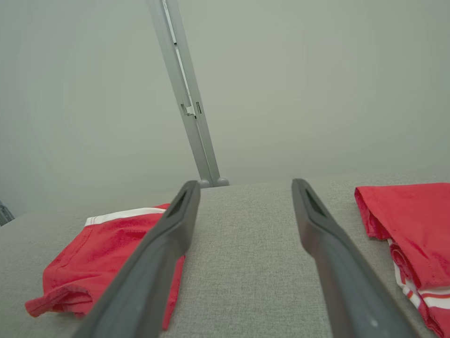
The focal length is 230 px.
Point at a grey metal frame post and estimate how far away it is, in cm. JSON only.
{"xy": [194, 121], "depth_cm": 72.8}
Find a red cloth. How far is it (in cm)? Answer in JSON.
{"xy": [79, 273], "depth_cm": 25.2}
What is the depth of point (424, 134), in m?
0.636
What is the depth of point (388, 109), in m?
0.624
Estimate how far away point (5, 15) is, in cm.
66.0
